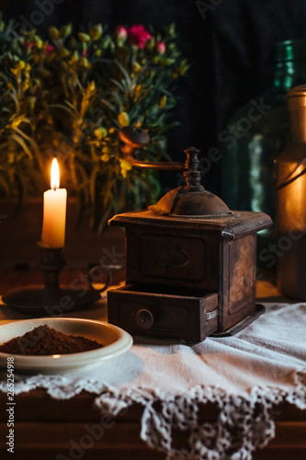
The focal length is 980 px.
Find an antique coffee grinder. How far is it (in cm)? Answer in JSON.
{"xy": [186, 259], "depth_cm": 91.5}
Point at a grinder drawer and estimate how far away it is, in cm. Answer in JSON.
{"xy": [164, 313], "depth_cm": 89.0}
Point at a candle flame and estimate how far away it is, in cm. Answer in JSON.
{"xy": [55, 175], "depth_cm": 98.9}
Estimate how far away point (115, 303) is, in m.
0.91
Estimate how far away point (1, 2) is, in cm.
125.0
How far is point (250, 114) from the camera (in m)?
1.20
